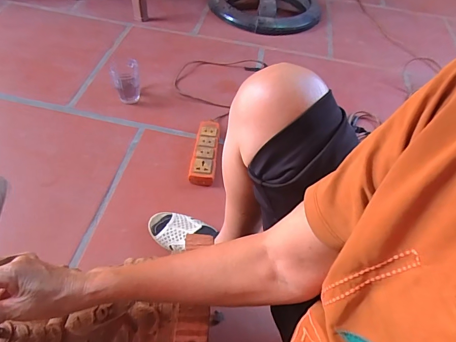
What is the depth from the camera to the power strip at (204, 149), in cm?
87.1
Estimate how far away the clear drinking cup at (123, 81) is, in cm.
97.4
